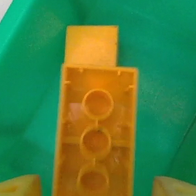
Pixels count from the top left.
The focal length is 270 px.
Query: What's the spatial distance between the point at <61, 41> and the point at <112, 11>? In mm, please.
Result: I'd say 50 millimetres.
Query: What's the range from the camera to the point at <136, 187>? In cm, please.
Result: Roughly 18.0 centimetres.
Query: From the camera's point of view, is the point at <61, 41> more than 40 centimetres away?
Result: Nope
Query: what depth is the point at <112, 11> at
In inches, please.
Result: Approximately 7.7 inches.
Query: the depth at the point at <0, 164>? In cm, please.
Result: 17.8 centimetres from the camera.
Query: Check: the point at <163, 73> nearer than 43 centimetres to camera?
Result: Yep
